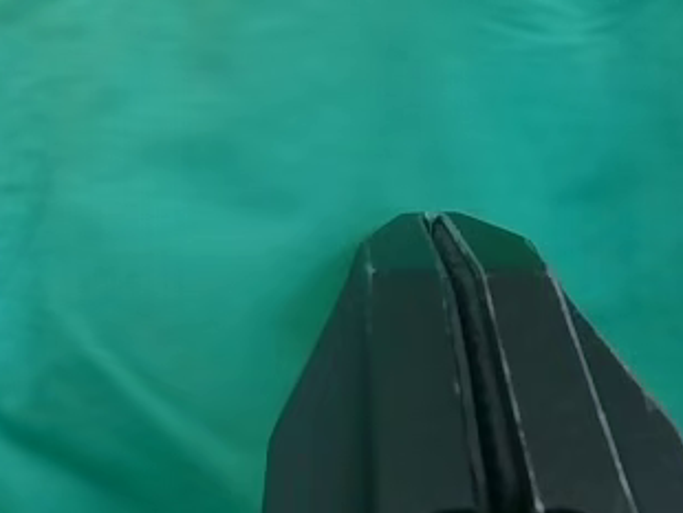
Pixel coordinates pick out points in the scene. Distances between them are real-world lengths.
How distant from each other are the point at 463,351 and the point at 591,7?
7.1 cm

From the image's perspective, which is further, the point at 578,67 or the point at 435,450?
the point at 578,67

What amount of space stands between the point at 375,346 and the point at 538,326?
0.53 inches

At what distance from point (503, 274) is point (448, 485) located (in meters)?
0.022

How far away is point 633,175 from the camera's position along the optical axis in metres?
0.104

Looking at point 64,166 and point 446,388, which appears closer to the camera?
point 446,388

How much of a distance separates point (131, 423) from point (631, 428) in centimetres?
4.8

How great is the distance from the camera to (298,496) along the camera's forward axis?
6.2cm

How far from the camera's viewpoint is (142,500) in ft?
0.285

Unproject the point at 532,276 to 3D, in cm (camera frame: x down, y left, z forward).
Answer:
(0.2, -1.6, 7.5)

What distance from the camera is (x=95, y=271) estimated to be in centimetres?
9.6

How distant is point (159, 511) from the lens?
86 mm

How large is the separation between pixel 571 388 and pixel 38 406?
0.053m

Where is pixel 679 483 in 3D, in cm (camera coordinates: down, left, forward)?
(1.6, -2.4, 6.2)

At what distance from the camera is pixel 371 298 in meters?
0.073

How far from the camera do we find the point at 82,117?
4.15 inches

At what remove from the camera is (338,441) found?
0.210 feet

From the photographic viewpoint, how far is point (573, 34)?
117 mm

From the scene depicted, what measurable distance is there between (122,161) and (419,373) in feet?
0.174

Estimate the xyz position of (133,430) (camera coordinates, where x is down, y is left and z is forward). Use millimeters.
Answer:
(17, 21, 88)
